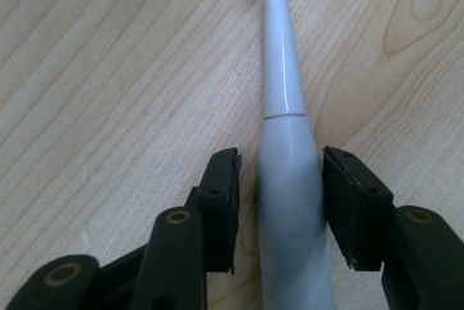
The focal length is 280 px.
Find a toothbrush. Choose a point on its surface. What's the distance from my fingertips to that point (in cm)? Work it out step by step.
Where the fingertips would meet: pixel (275, 173), depth ~ 11.4 cm
Toothbrush: pixel (290, 194), depth ~ 8.4 cm
Ahead = object depth - fingertip depth = 8.4 - 11.4 = -3.0 cm
Right of the fingertips ~ 0.2 cm
Down from the fingertips ~ 0.4 cm
Total distance = sqrt(ahead**2 + right**2 + down**2) = sqrt((-3.0)**2 + 0.2**2 + 0.4**2) = 3.0 cm
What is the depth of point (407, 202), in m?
0.112
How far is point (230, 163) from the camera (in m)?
0.084
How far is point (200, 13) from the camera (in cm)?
11.1
